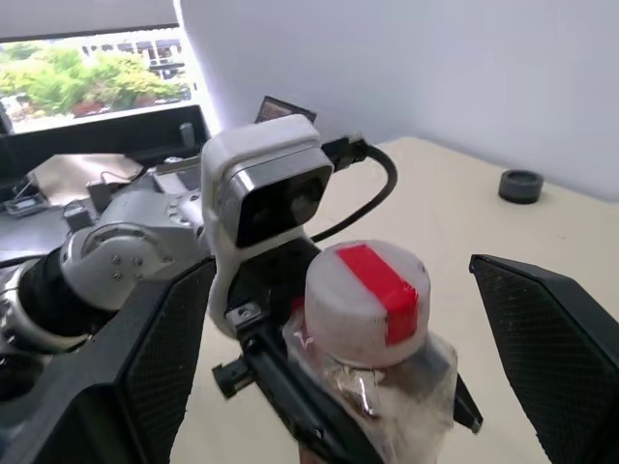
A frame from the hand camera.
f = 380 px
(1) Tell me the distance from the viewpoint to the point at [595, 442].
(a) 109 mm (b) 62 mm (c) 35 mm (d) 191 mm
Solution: b
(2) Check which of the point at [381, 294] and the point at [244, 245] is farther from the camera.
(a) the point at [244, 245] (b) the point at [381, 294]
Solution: a
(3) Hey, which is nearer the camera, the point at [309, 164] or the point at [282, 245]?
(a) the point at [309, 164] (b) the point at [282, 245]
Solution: a
